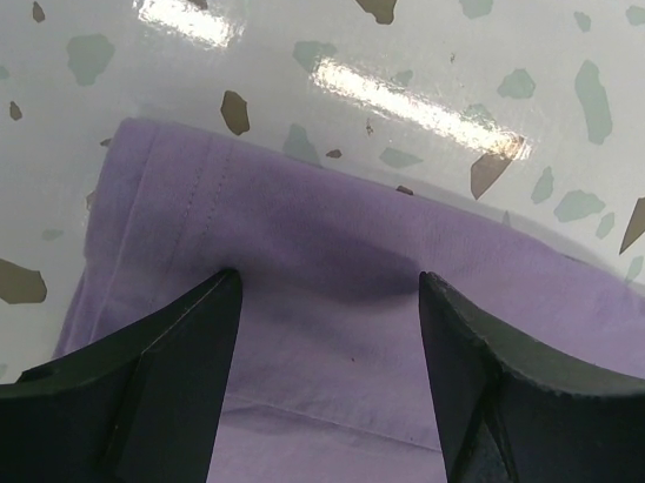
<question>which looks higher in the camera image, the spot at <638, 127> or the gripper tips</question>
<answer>the spot at <638, 127></answer>
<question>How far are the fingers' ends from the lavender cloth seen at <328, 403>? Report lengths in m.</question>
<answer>around 0.06 meters</answer>
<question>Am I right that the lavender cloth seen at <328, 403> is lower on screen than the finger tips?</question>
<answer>yes</answer>
